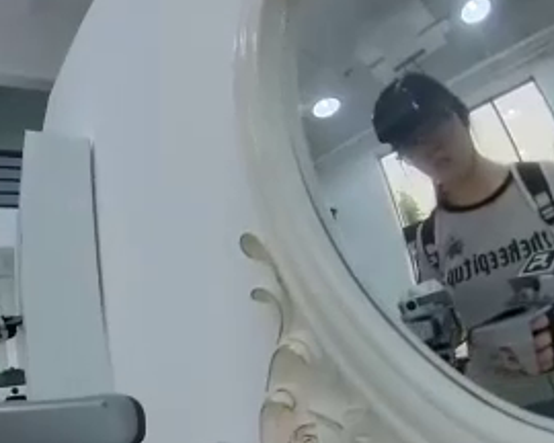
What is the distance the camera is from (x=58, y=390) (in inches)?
24.57

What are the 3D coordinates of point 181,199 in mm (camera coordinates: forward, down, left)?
(518, -41, 159)

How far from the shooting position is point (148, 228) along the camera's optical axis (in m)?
0.610

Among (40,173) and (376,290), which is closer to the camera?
(376,290)

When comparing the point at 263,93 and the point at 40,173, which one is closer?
the point at 263,93

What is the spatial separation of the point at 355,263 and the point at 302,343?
8.8 centimetres

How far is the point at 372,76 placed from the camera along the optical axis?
0.313 meters

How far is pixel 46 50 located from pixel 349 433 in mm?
5056

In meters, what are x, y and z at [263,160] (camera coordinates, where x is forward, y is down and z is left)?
(0.331, -0.062, 0.013)

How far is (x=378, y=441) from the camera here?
0.206m

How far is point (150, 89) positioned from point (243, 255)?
1.716 ft

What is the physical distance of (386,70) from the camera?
305mm

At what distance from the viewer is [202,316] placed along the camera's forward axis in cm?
43.4

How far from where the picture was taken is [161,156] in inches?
23.53

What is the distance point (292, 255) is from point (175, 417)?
0.401m

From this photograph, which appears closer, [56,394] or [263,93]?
[263,93]

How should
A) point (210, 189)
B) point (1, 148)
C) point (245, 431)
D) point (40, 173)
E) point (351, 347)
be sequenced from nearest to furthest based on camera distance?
point (351, 347) → point (245, 431) → point (210, 189) → point (40, 173) → point (1, 148)

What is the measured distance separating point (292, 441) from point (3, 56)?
5084mm

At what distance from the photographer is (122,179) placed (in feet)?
2.541

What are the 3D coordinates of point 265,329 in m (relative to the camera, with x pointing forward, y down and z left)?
(0.335, 0.119, 0.010)

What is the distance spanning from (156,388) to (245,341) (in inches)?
12.27

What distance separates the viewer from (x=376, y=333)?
23.4 cm

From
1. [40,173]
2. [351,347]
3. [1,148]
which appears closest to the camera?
[351,347]
